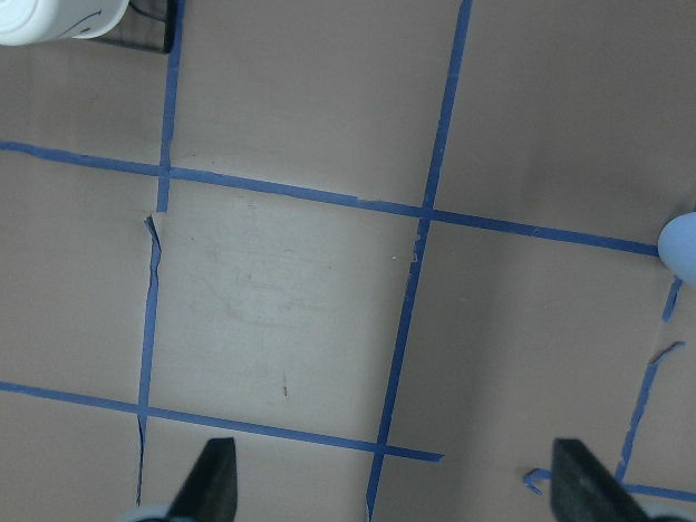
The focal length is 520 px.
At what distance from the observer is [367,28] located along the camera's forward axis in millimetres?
443

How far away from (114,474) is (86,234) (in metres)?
0.25

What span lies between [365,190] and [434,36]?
0.468 feet

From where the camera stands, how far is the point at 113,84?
1.503ft

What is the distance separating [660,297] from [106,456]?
565 mm

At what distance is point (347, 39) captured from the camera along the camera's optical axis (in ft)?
1.46

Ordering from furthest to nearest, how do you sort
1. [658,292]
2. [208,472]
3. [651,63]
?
1. [658,292]
2. [651,63]
3. [208,472]

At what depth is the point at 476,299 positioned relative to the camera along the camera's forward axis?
1.591ft

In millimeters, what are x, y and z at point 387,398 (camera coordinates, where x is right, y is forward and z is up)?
(39, 506, -135)

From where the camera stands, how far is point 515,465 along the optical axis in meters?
0.52

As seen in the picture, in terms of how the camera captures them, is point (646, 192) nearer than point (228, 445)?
No

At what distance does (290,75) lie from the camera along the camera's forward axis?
452mm

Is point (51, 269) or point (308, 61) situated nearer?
point (308, 61)

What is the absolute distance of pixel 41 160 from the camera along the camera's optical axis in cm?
47.3

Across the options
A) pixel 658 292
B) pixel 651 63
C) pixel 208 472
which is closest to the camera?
pixel 208 472

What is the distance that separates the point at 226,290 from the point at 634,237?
37.9 cm

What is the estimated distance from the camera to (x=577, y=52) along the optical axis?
44.2 centimetres

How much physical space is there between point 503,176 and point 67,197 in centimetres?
39.9

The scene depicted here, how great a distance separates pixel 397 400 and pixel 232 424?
0.546 feet

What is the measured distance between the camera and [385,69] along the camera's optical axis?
44.9cm

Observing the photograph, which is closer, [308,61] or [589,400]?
[308,61]

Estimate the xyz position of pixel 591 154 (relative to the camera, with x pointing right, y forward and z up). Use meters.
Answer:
(0.215, 0.457, 0.094)

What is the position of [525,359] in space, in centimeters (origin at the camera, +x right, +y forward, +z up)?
(17.0, 49.4, -9.5)
